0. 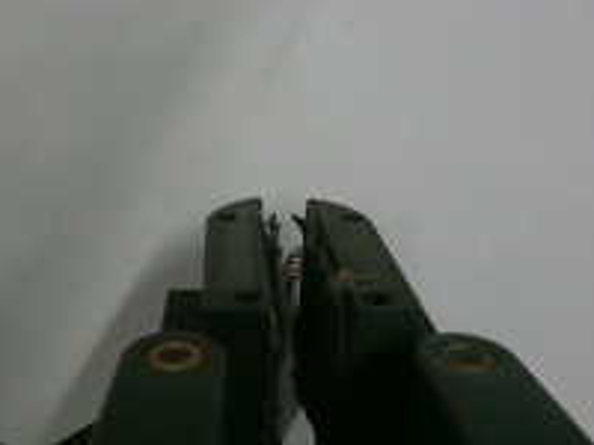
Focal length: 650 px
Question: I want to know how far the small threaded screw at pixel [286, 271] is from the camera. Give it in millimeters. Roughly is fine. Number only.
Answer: 97

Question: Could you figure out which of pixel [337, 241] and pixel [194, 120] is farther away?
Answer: pixel [194, 120]

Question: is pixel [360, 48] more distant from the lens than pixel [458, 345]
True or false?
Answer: true

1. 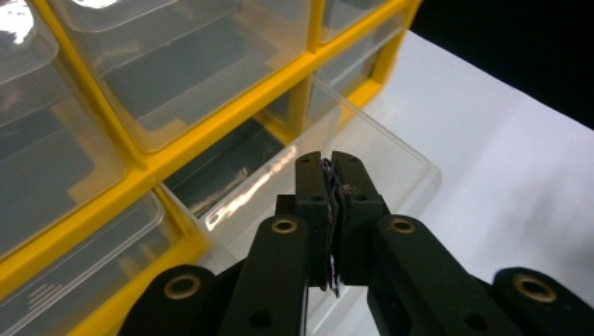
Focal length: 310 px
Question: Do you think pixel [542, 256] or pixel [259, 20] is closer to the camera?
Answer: pixel [259, 20]

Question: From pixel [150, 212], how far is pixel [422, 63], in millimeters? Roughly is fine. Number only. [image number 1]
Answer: 360

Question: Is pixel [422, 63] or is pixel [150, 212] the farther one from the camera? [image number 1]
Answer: pixel [422, 63]

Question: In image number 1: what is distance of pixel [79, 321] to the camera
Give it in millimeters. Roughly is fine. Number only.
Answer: 183

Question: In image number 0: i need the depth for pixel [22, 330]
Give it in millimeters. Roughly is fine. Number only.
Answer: 102

